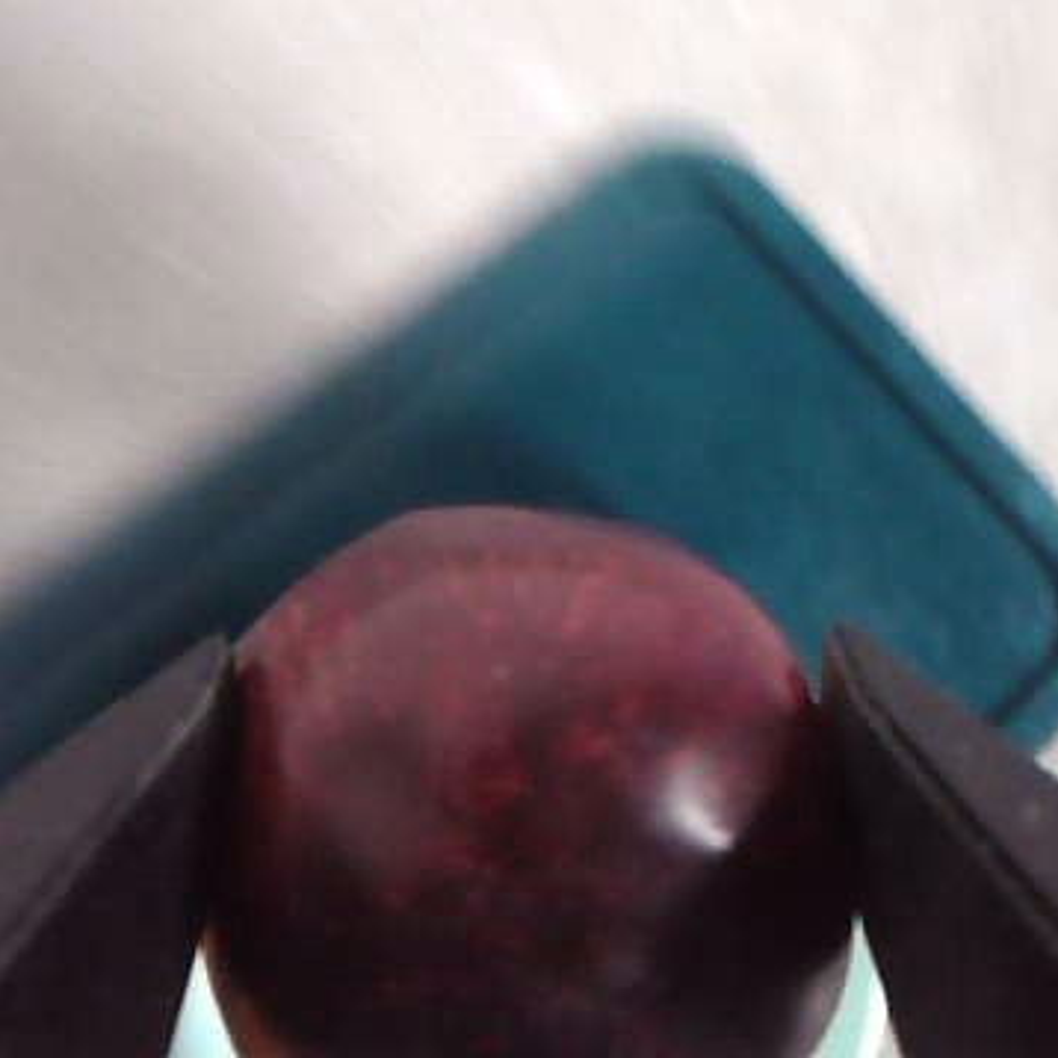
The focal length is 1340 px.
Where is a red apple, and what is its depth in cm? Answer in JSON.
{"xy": [536, 828], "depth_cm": 10.0}
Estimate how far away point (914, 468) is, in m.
0.315
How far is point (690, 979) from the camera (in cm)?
10.1
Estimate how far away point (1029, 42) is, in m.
0.362
